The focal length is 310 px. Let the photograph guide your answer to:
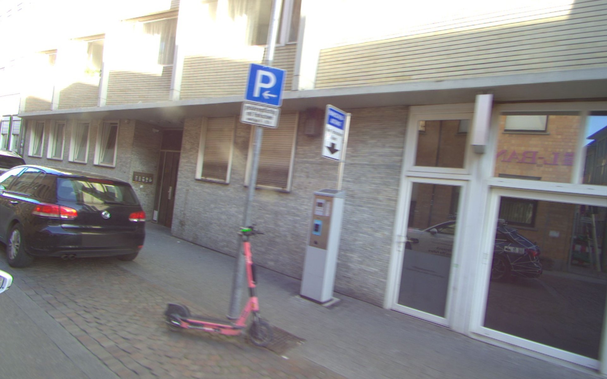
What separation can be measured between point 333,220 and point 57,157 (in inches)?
516

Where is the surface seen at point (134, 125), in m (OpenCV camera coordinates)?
(-5.29, -2.15, 9.68)

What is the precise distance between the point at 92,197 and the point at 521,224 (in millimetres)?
6185

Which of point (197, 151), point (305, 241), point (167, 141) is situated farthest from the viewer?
point (167, 141)

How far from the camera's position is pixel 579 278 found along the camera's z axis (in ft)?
12.2

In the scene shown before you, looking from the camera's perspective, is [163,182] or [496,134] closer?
[496,134]

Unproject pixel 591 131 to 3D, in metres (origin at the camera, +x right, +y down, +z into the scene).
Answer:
(3.48, -0.77, 3.78)

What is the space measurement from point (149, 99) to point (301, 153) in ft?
17.2

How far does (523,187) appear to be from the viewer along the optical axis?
3996 mm

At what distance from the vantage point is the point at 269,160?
6.52 meters

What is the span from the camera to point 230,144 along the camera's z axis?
737 cm

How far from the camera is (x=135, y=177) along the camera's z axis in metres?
9.79

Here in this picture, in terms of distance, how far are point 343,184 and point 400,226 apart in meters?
1.15

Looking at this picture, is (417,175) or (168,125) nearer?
(417,175)

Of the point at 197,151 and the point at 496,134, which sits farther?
the point at 197,151

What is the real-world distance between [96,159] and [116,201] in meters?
6.95

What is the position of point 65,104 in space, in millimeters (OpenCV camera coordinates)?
(-8525, -3207, 11116)

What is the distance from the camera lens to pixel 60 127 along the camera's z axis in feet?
41.8

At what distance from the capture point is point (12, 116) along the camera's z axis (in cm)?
1486

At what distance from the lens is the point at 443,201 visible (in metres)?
4.49

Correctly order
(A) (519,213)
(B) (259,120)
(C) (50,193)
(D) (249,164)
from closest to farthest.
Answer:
(B) (259,120)
(A) (519,213)
(C) (50,193)
(D) (249,164)

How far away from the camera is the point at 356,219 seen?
515cm

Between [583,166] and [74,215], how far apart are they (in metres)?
6.77
